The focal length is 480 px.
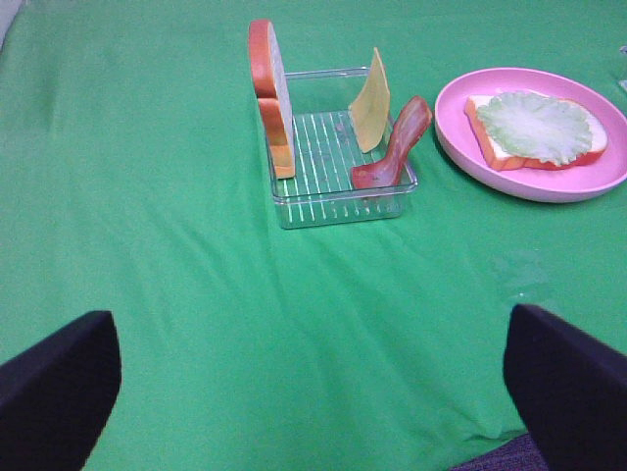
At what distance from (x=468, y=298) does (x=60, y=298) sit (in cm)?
34.8

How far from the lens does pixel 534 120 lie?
0.53 metres

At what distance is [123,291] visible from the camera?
1.370 feet

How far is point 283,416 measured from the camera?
35.2cm

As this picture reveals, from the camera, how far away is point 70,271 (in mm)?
431

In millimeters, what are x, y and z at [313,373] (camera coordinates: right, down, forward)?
(1, 122, 373)

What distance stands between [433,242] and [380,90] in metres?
0.17

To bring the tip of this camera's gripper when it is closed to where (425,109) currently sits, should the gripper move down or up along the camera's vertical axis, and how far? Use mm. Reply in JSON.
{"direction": "up", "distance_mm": 127}

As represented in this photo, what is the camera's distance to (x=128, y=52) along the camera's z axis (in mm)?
657

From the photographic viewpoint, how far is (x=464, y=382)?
0.37 metres

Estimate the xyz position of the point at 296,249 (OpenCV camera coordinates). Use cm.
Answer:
(-1.4, 3.3, 44.8)

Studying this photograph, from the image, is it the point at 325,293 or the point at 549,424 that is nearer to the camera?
the point at 549,424

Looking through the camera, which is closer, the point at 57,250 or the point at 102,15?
the point at 57,250

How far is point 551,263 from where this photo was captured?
443 millimetres

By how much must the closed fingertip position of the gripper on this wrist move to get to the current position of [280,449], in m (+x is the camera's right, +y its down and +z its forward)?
(-0.021, 0.132, 0.217)

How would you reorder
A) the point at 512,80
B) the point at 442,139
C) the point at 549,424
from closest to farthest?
the point at 549,424 < the point at 442,139 < the point at 512,80

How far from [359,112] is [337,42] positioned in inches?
7.21

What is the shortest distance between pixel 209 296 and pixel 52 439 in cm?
32.7

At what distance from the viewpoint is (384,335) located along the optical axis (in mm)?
395

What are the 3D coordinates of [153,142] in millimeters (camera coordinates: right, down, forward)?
(-176, -79, 541)

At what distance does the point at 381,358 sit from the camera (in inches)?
15.02

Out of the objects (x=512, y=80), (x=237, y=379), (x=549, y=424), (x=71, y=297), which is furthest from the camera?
(x=512, y=80)

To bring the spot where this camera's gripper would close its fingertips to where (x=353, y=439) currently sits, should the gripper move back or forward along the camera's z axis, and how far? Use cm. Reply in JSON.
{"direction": "forward", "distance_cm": 22.2}

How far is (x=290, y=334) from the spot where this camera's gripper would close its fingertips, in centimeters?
28.2

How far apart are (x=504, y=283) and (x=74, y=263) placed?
0.38 meters

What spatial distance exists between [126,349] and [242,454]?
12.4 cm

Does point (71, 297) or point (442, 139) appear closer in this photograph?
point (71, 297)
